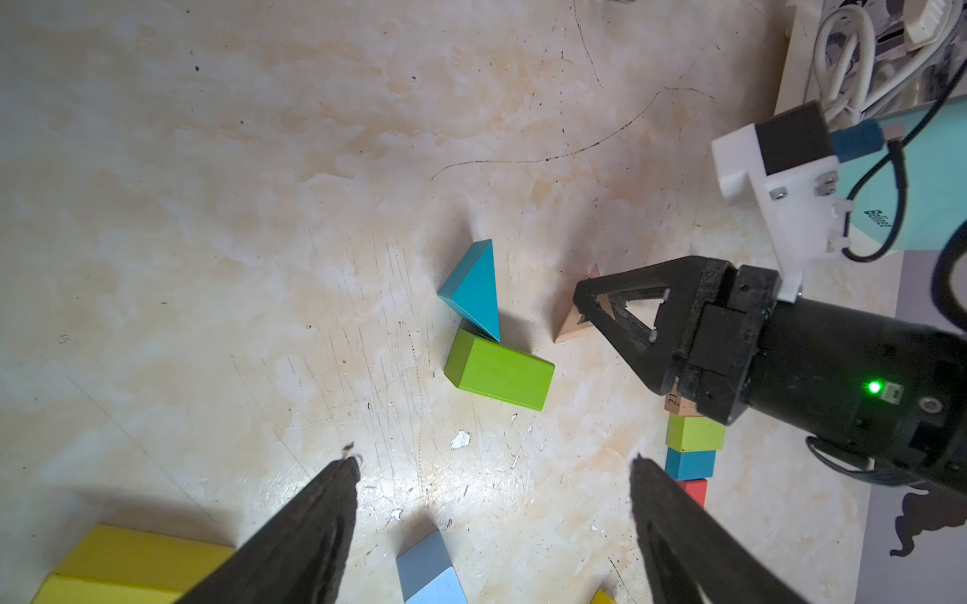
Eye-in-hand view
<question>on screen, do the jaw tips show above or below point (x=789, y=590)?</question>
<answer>Above.</answer>
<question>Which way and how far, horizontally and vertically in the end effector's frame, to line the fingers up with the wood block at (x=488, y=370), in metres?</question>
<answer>Right: 0.002m, down: 0.039m.</answer>
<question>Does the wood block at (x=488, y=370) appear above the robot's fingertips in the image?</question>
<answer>Yes.</answer>
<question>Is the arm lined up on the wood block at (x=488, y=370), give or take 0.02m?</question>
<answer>No.</answer>
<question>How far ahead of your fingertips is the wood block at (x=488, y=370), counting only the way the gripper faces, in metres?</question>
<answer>0.092m.</answer>
